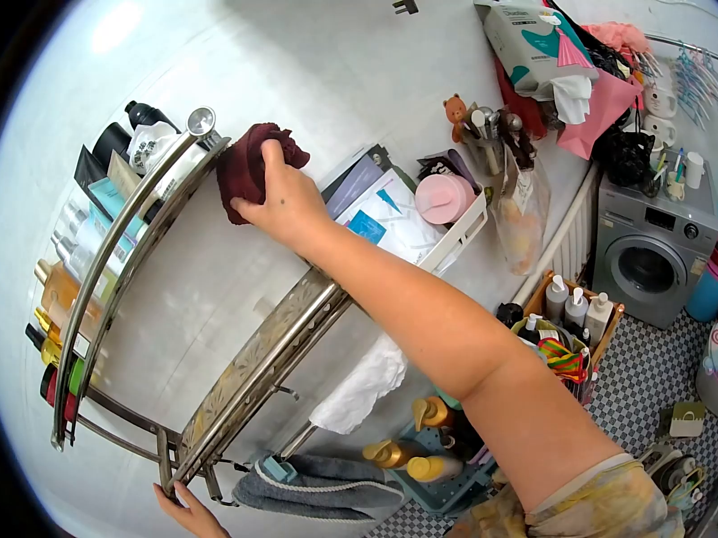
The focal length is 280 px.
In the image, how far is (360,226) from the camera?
39.1 centimetres

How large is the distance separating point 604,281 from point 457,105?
1292 mm

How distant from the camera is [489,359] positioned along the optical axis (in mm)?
181

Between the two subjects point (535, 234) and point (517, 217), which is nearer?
point (517, 217)

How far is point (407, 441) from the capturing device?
2.028 feet

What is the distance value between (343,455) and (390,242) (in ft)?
1.930

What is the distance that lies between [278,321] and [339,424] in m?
0.175

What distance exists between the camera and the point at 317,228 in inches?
9.23

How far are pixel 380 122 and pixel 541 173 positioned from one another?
45.0cm

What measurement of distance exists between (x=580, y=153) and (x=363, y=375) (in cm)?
74.5

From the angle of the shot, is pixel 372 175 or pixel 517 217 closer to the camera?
pixel 372 175

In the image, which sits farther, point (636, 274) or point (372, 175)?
point (636, 274)

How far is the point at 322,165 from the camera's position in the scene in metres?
0.384

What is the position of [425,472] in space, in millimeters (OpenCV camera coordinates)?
(116, 402, 425)

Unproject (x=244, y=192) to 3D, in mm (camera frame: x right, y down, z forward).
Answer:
(-109, -71, 237)

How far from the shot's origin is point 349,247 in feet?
0.755

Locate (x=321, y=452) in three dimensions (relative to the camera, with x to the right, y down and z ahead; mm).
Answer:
(-114, 462, 589)

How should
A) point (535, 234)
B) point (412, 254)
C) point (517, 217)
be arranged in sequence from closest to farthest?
point (412, 254)
point (517, 217)
point (535, 234)

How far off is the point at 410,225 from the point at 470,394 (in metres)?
0.270

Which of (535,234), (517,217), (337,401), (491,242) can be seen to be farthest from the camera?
(491,242)

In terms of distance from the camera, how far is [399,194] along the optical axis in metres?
0.409

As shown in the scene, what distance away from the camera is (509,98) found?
18.78 inches

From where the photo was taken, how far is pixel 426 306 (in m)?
0.202
